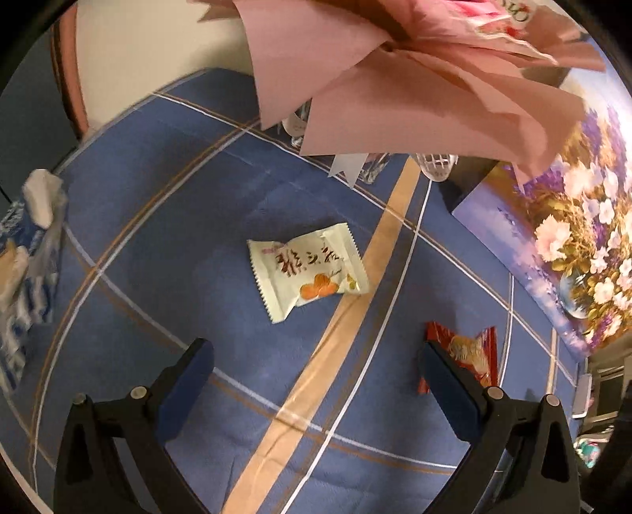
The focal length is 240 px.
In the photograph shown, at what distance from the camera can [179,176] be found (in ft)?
0.669

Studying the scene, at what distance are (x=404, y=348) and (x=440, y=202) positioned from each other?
213 mm

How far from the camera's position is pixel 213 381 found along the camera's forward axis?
15.1 cm

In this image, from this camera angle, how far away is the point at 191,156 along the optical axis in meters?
0.217

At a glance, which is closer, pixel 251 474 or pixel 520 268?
pixel 251 474

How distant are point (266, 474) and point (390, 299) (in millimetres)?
186

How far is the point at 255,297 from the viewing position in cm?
18.4

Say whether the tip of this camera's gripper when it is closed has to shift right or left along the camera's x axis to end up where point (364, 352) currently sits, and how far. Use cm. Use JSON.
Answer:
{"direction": "right", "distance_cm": 4.2}

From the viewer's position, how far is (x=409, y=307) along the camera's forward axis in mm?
219

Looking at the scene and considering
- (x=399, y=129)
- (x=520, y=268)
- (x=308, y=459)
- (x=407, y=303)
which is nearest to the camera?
(x=399, y=129)

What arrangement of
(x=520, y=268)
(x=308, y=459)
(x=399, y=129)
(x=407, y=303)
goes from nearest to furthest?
(x=399, y=129) → (x=308, y=459) → (x=407, y=303) → (x=520, y=268)

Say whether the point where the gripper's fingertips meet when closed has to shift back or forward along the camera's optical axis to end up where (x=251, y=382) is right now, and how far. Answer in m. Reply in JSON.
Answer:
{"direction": "forward", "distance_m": 0.029}

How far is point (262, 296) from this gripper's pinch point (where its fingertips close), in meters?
0.065

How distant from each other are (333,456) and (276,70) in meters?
0.264

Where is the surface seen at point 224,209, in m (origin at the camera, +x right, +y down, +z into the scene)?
(-0.082, -0.056, 0.205)

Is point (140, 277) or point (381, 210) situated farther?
point (381, 210)

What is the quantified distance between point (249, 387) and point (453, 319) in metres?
0.214

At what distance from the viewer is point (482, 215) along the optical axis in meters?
0.269

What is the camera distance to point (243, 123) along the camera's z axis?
0.833 feet

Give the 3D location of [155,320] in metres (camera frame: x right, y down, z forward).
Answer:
(-0.122, 0.037, 0.154)

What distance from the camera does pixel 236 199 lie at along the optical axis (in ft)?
0.694

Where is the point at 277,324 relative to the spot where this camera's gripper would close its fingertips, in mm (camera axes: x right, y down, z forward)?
(-28, 6, 50)

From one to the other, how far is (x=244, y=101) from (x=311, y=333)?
320 millimetres

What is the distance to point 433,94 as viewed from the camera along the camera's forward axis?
0.103m

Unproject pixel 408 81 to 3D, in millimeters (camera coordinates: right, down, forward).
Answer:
(58, -118, 108)

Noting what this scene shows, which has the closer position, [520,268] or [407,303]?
[407,303]

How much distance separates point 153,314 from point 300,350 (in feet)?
0.388
